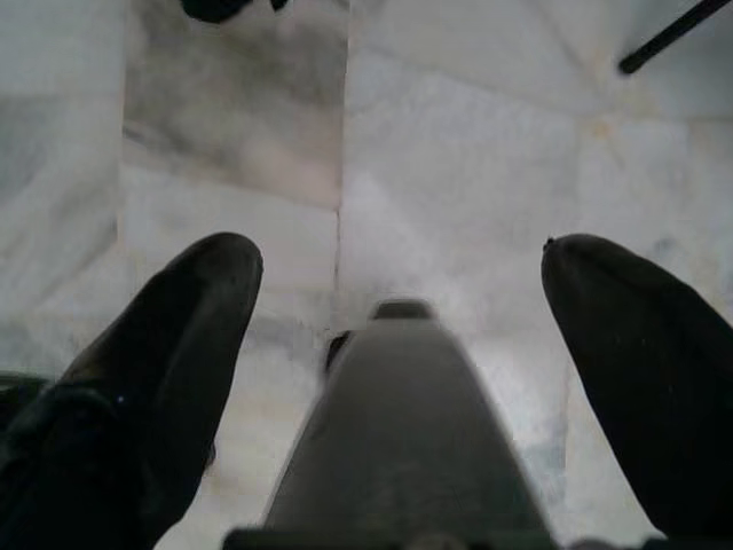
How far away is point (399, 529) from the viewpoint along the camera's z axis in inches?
1.77

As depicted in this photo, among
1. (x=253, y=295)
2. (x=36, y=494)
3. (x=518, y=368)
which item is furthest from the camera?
(x=518, y=368)

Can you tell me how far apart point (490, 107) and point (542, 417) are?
1.378 ft

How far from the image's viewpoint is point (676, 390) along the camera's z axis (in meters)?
0.067

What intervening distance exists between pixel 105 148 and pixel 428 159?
441 millimetres

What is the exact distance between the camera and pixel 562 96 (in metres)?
0.621

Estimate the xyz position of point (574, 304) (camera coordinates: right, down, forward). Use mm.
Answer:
(42, 7, 92)

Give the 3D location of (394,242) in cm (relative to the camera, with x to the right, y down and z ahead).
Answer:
(3.9, -3.7, 61.9)

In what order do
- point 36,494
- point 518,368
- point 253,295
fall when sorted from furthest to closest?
point 518,368 → point 253,295 → point 36,494

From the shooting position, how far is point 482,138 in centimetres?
62.1

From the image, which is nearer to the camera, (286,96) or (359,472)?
(359,472)

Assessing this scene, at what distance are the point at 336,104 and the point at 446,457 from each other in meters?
0.602

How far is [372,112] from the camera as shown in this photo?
0.620m

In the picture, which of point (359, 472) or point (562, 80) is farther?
point (562, 80)

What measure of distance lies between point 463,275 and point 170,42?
0.508 meters

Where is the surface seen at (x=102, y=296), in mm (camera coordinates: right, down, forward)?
(-360, 35, 636)

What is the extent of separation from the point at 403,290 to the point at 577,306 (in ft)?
1.728

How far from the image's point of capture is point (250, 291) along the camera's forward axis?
0.101 meters

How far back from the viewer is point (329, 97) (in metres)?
0.621

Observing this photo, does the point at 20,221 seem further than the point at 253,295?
Yes

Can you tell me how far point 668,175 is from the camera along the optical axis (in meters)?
0.619

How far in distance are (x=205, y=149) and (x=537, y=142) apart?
0.449 meters

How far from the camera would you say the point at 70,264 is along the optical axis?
25.08 inches
